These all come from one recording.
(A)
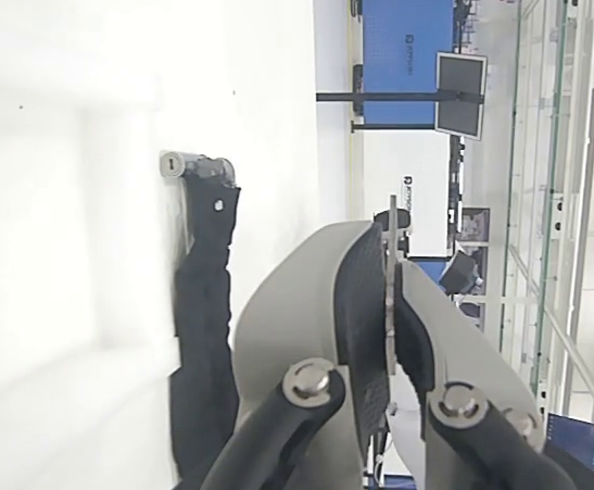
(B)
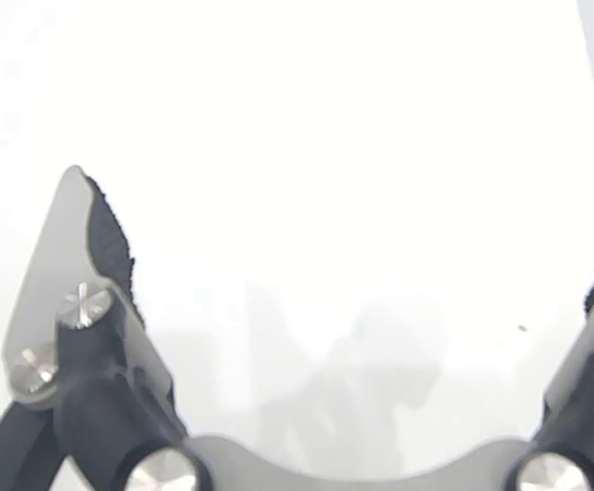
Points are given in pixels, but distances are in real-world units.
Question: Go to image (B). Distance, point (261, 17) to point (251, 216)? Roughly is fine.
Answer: around 12 cm

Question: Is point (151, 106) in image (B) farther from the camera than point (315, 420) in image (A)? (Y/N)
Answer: Y

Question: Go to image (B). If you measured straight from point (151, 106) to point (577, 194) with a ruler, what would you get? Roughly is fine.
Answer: around 22 cm

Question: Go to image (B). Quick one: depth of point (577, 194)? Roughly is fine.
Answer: around 25 cm

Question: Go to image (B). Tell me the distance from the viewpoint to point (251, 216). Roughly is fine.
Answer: around 24 cm

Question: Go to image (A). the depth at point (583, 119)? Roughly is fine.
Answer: around 524 cm

